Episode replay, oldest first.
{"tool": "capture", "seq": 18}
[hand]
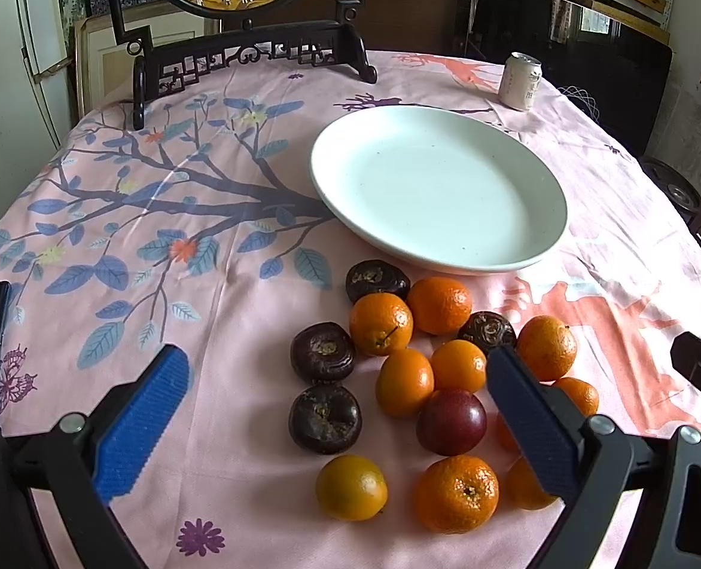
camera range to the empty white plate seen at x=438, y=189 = 13.7 inches.
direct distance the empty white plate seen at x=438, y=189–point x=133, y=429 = 13.1 inches.
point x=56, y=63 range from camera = 34.7 inches.
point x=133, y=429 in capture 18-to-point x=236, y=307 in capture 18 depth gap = 7.0 inches.
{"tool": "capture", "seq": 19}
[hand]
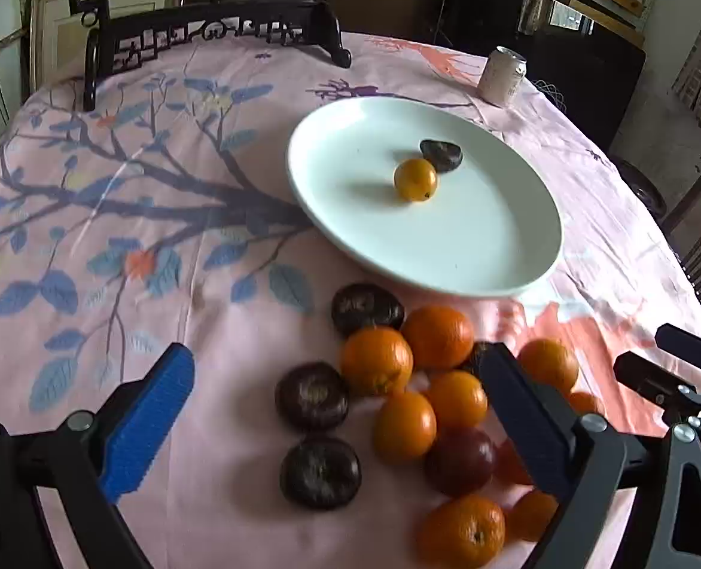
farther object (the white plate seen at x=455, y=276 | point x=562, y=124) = Point x=562, y=124.
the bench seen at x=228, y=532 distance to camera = 5.9 inches.
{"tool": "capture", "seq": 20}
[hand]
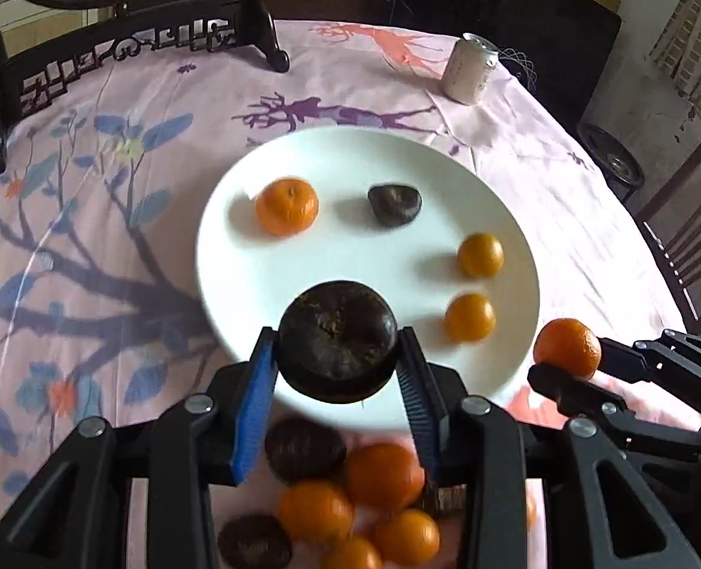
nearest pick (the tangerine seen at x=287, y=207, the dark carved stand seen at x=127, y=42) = The tangerine.
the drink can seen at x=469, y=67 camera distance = 15.6 inches.
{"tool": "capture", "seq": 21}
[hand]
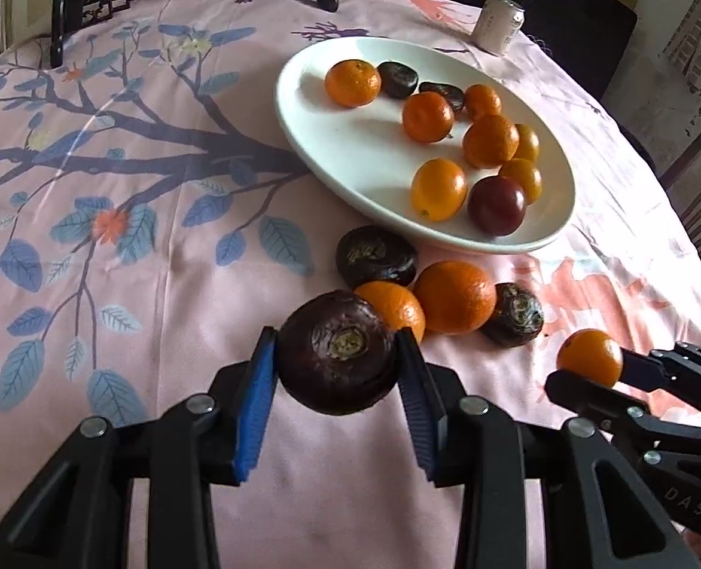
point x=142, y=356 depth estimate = 6.2 inches.
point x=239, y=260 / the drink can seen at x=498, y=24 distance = 19.6 inches.
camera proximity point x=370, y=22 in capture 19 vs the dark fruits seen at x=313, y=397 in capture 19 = The dark fruits seen at x=313, y=397 in capture 19.
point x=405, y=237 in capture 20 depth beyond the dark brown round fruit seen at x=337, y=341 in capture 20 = 7.1 inches.
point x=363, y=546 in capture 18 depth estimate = 6.3 inches.
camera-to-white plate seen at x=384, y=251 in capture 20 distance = 11.1 inches.
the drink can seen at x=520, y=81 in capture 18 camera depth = 18.8 inches.
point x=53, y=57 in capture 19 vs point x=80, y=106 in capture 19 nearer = Point x=80, y=106 in capture 19.
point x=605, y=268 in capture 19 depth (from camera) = 12.6 inches.
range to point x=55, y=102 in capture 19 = 12.6 inches.
